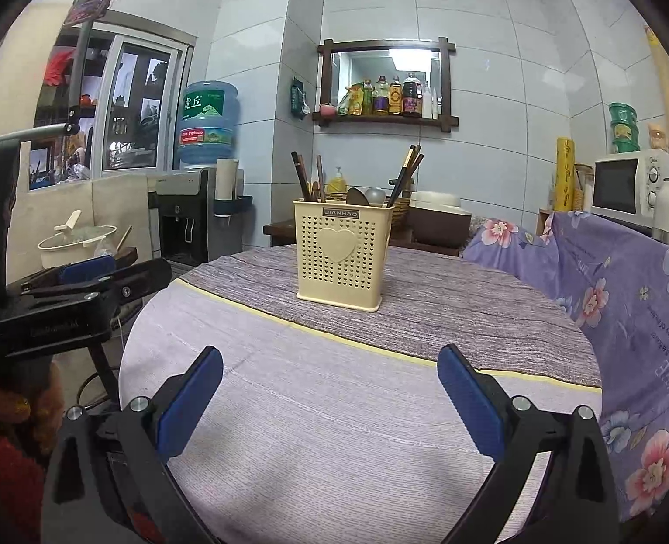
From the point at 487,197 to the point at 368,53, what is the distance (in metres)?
1.04

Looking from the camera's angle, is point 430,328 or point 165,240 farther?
point 165,240

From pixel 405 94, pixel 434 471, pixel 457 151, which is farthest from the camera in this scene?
pixel 457 151

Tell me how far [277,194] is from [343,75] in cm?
83.2

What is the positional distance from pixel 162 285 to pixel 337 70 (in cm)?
162.4

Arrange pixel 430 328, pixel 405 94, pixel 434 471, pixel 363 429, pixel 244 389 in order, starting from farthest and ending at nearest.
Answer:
pixel 405 94
pixel 430 328
pixel 244 389
pixel 363 429
pixel 434 471

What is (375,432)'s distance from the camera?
0.19 meters

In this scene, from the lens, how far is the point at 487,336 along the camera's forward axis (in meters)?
0.33

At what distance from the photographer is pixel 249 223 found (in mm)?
1220

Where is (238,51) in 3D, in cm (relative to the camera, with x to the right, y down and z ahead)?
(-49.2, -114.2, 96.9)

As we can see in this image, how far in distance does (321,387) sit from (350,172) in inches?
52.18

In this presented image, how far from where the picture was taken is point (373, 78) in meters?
1.19

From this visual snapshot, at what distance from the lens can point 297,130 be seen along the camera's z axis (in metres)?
1.23

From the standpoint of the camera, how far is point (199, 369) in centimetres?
8.7

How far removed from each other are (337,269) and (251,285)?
178 millimetres

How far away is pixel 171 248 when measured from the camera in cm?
109.3

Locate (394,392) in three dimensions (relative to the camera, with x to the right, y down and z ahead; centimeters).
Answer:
(5.8, 11.6, 23.5)

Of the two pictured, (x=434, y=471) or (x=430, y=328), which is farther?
(x=430, y=328)

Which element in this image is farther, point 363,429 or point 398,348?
point 398,348

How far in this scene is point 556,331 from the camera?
316 mm

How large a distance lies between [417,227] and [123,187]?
4.017 feet

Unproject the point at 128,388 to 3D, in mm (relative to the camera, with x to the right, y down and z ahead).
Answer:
(-208, 118, 192)

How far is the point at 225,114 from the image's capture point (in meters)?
0.96
